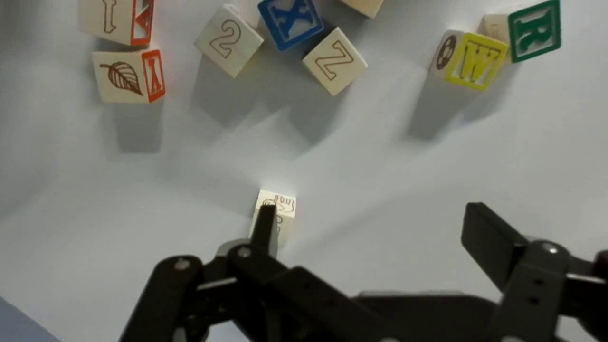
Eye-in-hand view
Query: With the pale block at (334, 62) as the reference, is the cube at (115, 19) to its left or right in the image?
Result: left
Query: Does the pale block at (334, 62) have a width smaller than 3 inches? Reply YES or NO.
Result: YES
